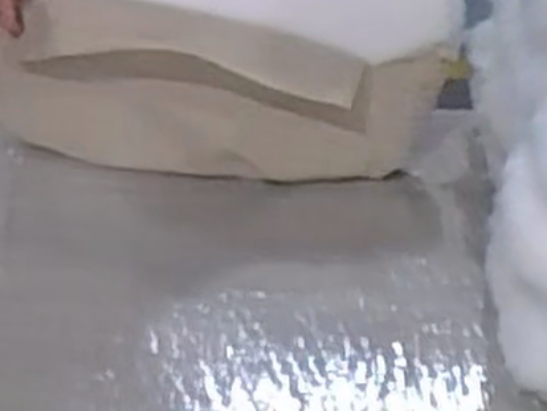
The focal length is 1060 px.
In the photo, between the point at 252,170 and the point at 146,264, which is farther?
the point at 252,170

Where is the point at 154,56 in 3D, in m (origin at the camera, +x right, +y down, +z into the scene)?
(-0.110, -0.138, 0.981)

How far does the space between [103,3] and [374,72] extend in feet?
0.845

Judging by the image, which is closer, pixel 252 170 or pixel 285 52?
pixel 285 52

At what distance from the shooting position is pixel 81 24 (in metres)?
0.977

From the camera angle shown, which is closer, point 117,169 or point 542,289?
point 542,289

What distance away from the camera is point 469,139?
110.4 centimetres

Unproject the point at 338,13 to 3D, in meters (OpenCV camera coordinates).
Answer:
(0.063, -0.186, 1.021)

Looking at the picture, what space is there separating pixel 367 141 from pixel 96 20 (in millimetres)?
279

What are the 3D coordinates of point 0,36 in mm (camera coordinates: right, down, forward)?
(-259, -160, 1016)

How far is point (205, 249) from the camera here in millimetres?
975

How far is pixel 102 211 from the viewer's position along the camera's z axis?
1028 mm

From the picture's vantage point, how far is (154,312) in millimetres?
885

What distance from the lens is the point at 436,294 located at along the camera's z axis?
3.007 feet

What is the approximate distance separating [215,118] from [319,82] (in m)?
0.143

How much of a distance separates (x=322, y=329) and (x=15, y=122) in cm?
40.6

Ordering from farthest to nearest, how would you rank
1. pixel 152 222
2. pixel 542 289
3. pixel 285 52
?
1. pixel 152 222
2. pixel 285 52
3. pixel 542 289

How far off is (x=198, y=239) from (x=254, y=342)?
0.558 feet

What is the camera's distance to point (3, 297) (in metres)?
0.893

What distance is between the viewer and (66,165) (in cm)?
106.5

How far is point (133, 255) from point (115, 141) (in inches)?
5.84

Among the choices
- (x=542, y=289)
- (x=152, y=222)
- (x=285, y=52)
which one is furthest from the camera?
(x=152, y=222)

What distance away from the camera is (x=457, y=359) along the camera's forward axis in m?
0.851
